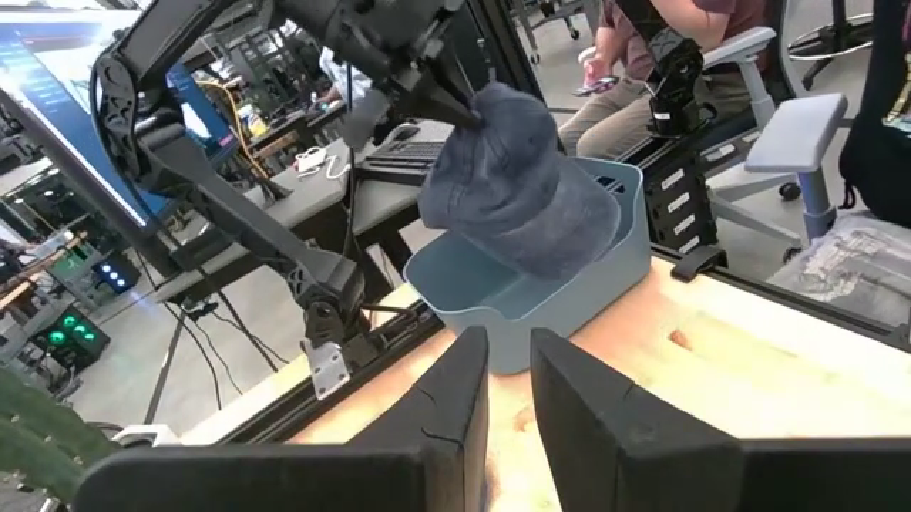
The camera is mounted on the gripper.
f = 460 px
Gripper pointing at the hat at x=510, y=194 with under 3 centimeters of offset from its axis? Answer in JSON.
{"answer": false}

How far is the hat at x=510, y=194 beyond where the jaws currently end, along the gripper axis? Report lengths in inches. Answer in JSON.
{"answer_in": 13.8}

